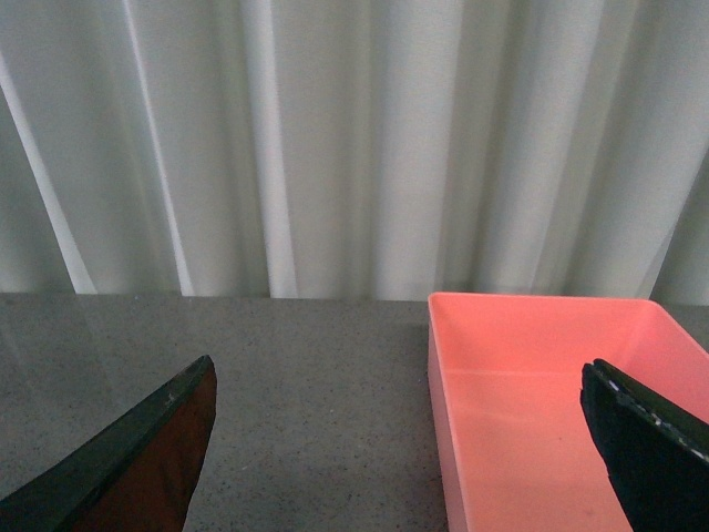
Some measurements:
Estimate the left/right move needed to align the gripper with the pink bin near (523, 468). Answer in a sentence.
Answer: The lateral move that lines the hand up with the pink bin is 14.9 centimetres to the right.
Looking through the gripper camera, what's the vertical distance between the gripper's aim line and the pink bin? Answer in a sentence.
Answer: In the tool frame, the pink bin's up/down displacement from the approach line is 29.5 centimetres down.
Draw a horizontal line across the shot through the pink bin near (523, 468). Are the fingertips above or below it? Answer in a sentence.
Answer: In the shot, the fingertips are above the pink bin near (523, 468).
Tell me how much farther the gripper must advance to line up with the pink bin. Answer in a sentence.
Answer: The remaining forward travel before the fingers are even with the pink bin is 18.7 centimetres.
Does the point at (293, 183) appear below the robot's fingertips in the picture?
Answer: No.
